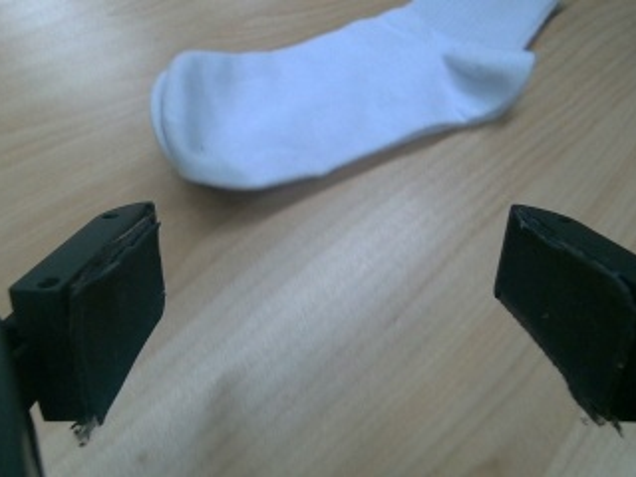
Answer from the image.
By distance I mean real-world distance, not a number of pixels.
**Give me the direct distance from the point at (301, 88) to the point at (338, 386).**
Approximately 141 millimetres

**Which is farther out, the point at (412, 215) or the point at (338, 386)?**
The point at (412, 215)

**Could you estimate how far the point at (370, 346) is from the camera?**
Approximately 160 millimetres

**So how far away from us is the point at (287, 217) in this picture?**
Approximately 185 millimetres

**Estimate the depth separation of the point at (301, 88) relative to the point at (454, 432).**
Approximately 65 millimetres

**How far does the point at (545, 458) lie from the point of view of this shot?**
Approximately 145 millimetres

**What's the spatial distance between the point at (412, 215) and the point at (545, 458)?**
Approximately 101 millimetres

